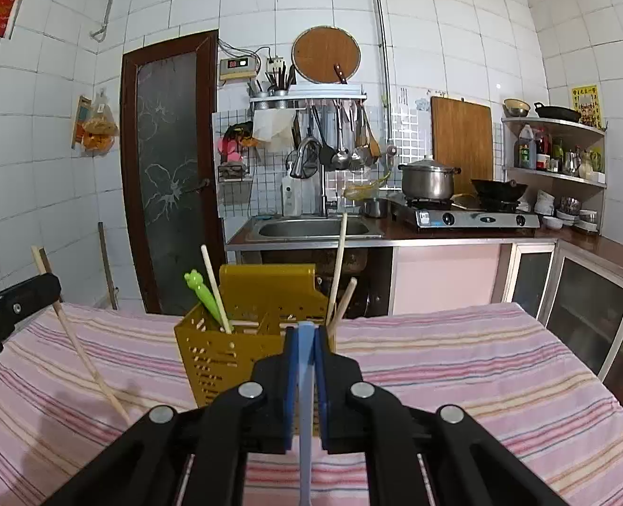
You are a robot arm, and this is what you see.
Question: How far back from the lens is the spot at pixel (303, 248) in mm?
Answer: 1026 mm.

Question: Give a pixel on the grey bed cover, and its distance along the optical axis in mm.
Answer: There isn't a grey bed cover in this view.

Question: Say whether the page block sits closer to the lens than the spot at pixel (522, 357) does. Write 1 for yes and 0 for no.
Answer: I can't see the page block here.

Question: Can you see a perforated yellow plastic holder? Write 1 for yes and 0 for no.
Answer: 1

